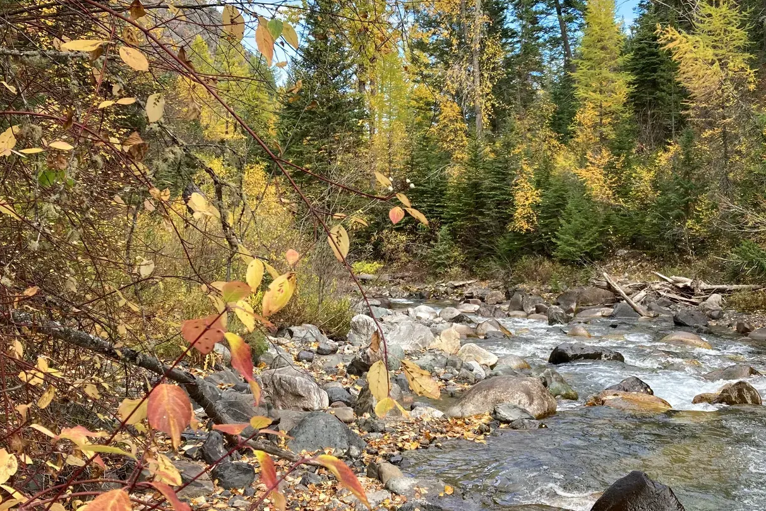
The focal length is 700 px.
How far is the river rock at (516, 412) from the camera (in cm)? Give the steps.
Endpoints: (495, 407), (533, 420)
True size ~ 30.3 cm
Size in pixels = sqrt((533 - 495)**2 + (420 - 407)**2) = 40 px
Depth = focal length * true size / size in pixels = 700 * 30.3 / 40 = 530.2 cm
